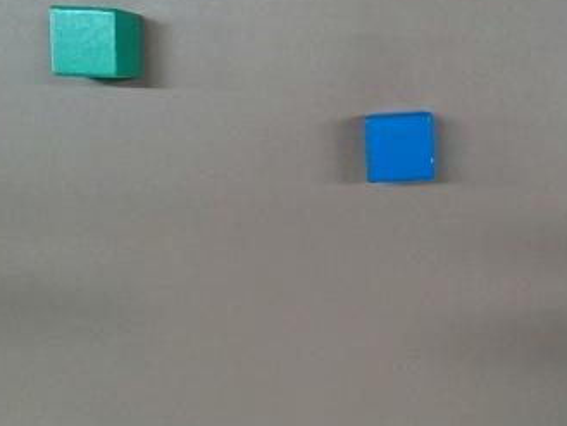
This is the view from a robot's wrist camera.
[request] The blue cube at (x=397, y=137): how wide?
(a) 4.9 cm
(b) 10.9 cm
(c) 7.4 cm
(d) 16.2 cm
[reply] a
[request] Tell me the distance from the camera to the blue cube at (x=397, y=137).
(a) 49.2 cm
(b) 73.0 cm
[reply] a
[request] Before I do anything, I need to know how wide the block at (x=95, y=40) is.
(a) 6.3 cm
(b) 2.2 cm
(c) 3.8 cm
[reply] a
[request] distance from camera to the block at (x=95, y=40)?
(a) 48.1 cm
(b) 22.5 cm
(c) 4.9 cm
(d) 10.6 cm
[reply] a
